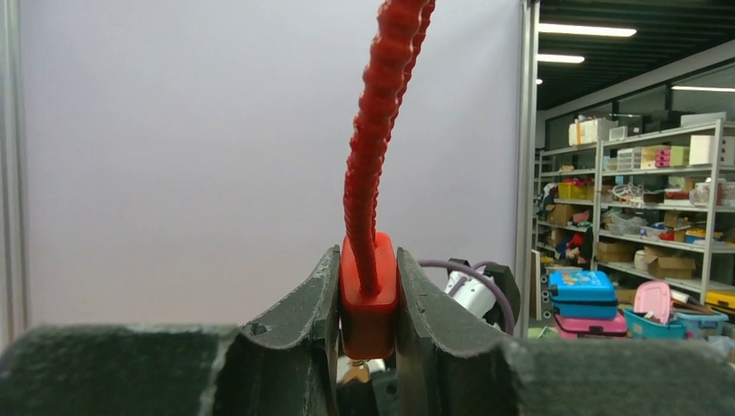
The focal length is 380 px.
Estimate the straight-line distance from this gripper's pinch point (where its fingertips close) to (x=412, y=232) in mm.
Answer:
648

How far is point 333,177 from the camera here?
776 mm

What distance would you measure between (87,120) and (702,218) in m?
4.777

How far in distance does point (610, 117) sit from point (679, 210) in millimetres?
1534

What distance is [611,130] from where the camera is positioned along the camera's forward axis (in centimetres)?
455.1

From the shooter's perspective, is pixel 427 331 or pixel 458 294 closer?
pixel 427 331

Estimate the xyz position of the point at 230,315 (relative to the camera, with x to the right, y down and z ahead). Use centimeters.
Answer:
(-29.7, 21.6, 77.4)

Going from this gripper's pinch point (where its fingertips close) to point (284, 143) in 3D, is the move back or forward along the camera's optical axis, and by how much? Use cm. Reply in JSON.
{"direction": "forward", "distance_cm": 61.3}

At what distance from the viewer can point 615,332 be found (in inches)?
97.58

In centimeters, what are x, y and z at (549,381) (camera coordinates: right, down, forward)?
(1.5, 1.5, 3.2)

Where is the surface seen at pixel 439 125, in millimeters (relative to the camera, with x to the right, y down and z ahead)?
(137, -180, 782)

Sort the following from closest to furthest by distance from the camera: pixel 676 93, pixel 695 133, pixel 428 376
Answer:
pixel 428 376 → pixel 695 133 → pixel 676 93

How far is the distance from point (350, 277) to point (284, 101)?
0.704 metres

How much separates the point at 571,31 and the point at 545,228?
11.137ft

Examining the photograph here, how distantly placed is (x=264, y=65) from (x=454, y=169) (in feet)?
1.448

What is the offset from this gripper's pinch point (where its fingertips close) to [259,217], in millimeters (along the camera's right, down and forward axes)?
(-233, -6, 618)

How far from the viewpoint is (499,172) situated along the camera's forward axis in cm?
80.1

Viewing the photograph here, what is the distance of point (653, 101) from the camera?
14.236ft

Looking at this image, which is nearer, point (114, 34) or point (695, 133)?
point (114, 34)

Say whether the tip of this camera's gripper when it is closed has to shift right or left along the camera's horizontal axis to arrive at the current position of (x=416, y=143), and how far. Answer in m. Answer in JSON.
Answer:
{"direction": "right", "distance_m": 0.089}

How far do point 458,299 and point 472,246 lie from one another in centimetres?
29.8

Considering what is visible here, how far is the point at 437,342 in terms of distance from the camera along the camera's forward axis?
0.064 metres

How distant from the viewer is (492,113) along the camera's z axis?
0.791 m

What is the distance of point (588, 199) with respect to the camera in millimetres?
5092

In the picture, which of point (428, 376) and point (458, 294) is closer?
point (428, 376)

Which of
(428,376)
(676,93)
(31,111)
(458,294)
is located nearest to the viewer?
(428,376)

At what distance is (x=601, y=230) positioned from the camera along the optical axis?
15.120ft
